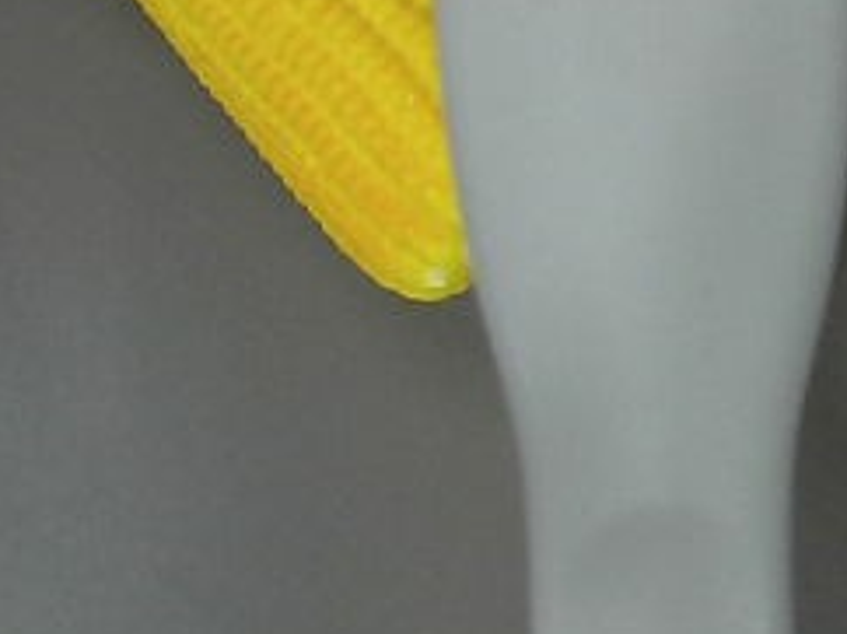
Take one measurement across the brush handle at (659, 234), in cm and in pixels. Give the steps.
True size ≈ 2.6 cm
Edge pixels: (474, 234), (834, 234)
Apparent size = 834 - 474 = 360 px
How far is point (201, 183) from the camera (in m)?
0.36
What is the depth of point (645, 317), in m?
0.11
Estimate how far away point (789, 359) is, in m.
0.12
